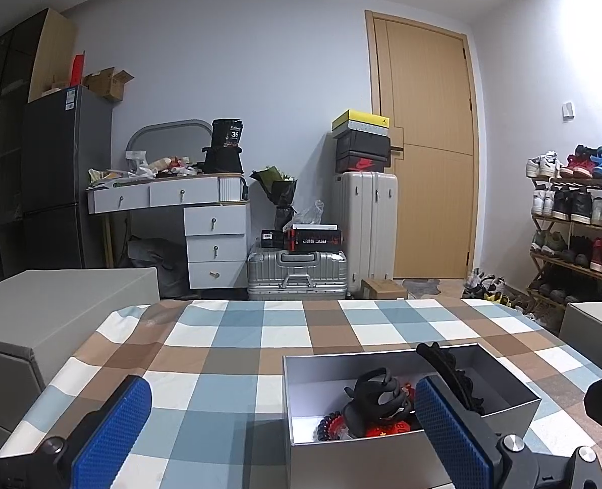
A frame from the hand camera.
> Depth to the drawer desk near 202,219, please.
The drawer desk near 202,219 lies at roughly 1.60 m from the camera.
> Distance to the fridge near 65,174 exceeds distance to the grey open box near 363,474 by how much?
In this image, the fridge near 65,174 is behind the grey open box near 363,474 by roughly 1.29 m.
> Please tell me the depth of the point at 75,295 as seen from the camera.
The range from the camera to the point at 75,295 is 0.40 m.
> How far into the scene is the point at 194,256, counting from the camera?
The point at 194,256 is at a depth of 1.64 m.
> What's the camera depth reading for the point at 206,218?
The point at 206,218 lies at roughly 1.61 m from the camera.
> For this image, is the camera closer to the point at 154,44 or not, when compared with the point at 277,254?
nope
